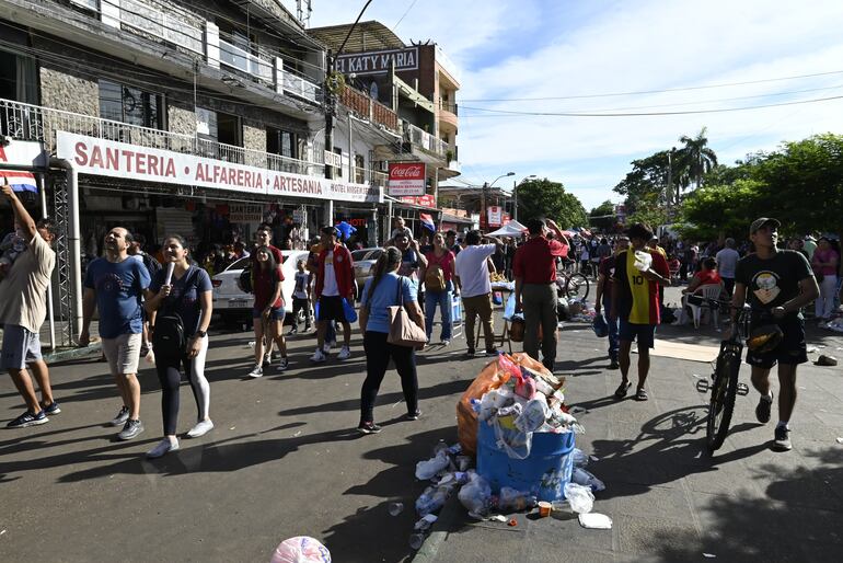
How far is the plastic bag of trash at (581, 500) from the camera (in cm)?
344.1
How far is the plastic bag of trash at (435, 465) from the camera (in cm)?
403.9
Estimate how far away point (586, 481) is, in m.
3.708
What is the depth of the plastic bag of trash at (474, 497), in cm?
338.9
